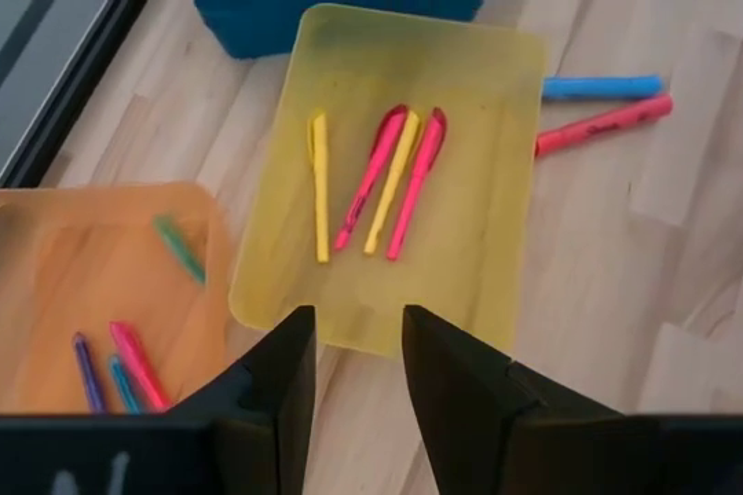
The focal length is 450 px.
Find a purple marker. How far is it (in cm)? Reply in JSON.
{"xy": [84, 356], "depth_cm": 35.5}
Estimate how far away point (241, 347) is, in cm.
35.9
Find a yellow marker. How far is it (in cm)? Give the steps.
Pixel: (319, 151)
Opposite edges: (316, 116), (323, 261)
Apparent size = √((323 - 316)² + (261 - 116)²) = 145 px
Actual size ≈ 12.9 cm
Depth = focal length · actual size / apparent size = 450 · 12.9 / 145 = 40.0 cm
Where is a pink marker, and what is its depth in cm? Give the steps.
Pixel: (435, 129)
Opposite edges: (390, 259), (442, 111)
Apparent size = √((442 - 390)² + (259 - 111)²) = 157 px
Actual size ≈ 13.6 cm
Depth = focal length · actual size / apparent size = 450 · 13.6 / 157 = 39.0 cm
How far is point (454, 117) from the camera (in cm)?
38.9
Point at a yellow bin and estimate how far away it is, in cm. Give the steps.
Pixel: (377, 61)
Opposite edges: (266, 167), (528, 203)
Apparent size = √((528 - 266)² + (203 - 167)²) = 264 px
Actual size ≈ 21.9 cm
Depth = focal length · actual size / apparent size = 450 · 21.9 / 264 = 37.3 cm
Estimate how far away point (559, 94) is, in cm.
37.8
